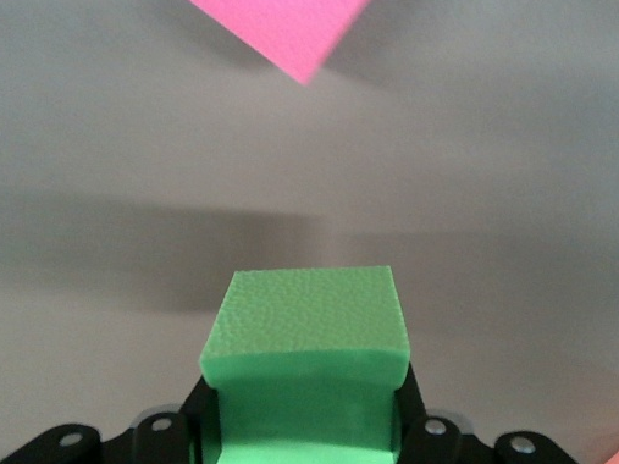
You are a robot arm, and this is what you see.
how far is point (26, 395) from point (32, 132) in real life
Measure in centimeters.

about 17.3 cm

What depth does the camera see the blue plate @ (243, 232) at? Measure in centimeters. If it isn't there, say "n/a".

n/a

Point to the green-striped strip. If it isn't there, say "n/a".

n/a

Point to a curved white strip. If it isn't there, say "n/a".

n/a

